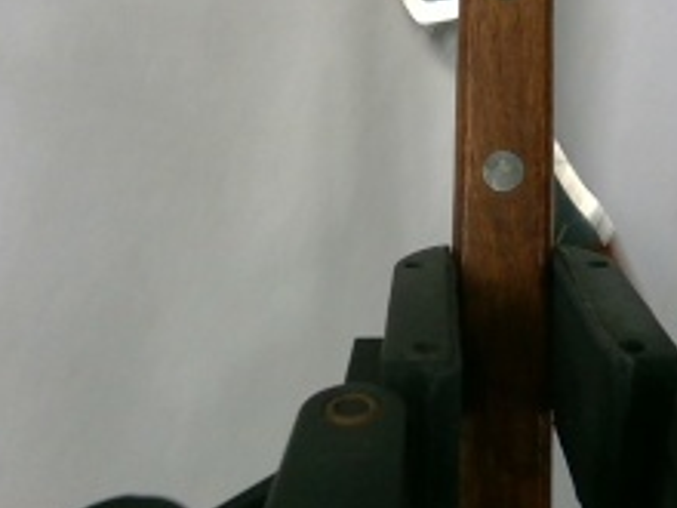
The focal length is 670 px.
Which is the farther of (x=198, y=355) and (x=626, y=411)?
(x=198, y=355)

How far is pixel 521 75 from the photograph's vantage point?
0.084 meters

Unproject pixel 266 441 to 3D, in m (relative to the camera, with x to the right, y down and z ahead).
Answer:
(-0.015, 0.040, 0.147)

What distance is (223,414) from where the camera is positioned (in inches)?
5.85

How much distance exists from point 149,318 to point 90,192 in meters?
0.030

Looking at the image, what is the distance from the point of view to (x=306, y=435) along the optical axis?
0.063 m

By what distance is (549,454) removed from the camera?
8.7cm

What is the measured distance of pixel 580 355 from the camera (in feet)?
0.247

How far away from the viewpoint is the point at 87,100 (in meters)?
0.156

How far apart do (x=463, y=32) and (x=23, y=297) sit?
0.116m

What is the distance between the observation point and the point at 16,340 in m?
0.157

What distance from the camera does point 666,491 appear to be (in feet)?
0.212

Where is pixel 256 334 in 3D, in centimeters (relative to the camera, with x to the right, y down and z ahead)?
(-1.7, 1.7, 14.8)

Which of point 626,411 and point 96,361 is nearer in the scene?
point 626,411

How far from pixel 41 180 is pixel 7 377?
43 mm

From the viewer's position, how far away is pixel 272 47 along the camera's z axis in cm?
14.9

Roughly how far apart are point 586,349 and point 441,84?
8.4 cm

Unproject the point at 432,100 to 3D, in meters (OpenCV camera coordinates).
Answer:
(0.021, -0.033, 0.143)

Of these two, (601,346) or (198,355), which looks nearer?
(601,346)

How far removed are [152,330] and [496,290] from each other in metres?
0.090

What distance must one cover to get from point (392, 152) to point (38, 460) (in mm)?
101
